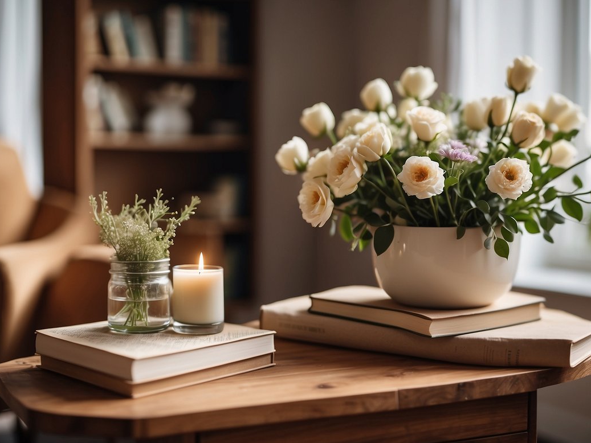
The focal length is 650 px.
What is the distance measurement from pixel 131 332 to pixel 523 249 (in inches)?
64.2

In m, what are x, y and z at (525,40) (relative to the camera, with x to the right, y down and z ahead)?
(0.77, -0.60, 2.17)

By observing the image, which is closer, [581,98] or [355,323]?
[355,323]

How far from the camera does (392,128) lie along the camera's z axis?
125 centimetres

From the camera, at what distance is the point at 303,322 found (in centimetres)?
109

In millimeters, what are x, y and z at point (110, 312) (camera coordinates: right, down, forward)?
(-258, 128, 920)

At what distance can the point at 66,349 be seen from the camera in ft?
2.79

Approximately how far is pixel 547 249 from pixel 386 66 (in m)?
0.98

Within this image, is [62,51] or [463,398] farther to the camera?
[62,51]

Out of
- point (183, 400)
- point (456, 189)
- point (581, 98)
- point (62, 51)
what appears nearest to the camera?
point (183, 400)

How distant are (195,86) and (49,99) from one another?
0.70 metres

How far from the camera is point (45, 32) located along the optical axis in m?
2.56

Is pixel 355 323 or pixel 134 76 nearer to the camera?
pixel 355 323

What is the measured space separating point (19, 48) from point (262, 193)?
66.4 inches

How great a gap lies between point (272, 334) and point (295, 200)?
2028 mm

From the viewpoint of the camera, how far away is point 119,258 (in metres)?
0.91

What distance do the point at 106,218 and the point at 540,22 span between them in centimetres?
174

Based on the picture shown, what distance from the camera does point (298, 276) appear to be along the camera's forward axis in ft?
9.89

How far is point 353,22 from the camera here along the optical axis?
292 cm

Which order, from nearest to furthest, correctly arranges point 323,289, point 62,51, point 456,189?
point 456,189 < point 62,51 < point 323,289

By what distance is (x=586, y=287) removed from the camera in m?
1.82

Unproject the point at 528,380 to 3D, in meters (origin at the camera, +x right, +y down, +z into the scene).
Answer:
(0.32, 0.22, 0.90)

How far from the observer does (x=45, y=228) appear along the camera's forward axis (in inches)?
88.9
